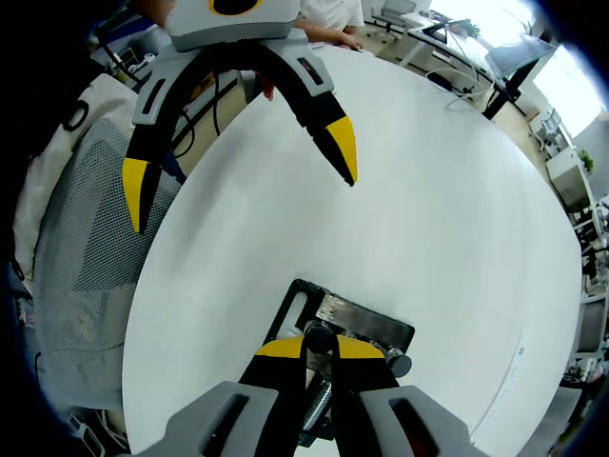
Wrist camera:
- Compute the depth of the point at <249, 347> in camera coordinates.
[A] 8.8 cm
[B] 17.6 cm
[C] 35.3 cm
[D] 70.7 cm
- B
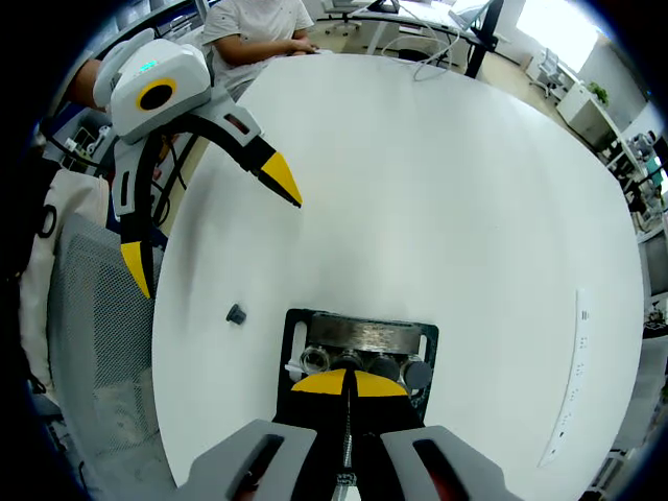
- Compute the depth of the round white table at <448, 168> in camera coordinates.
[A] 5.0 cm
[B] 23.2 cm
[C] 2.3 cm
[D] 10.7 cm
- B
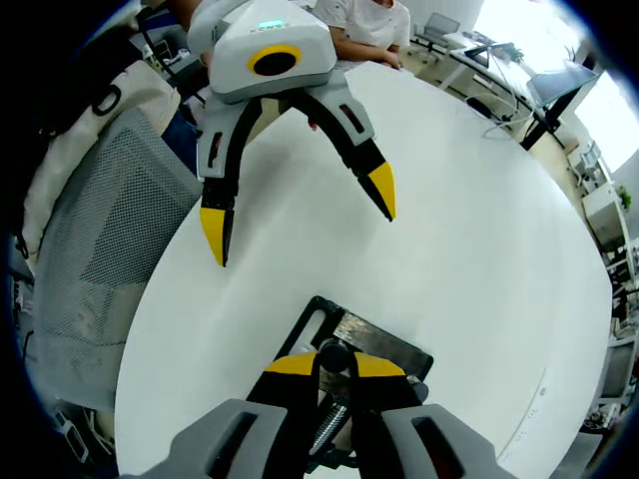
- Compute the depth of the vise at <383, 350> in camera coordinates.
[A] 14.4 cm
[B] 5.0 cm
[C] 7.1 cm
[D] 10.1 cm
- A
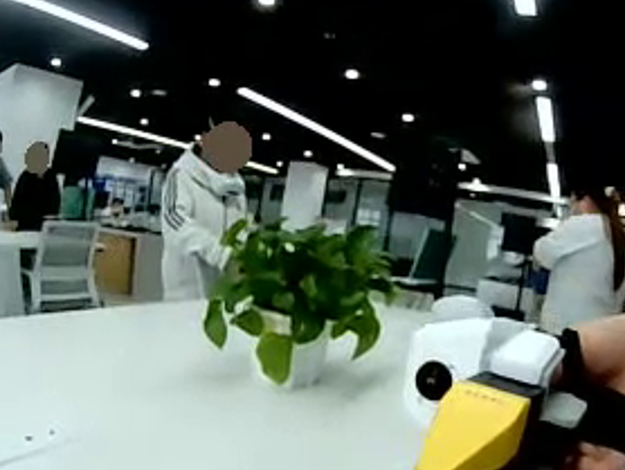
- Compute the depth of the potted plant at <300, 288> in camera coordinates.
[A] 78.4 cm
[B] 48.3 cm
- A
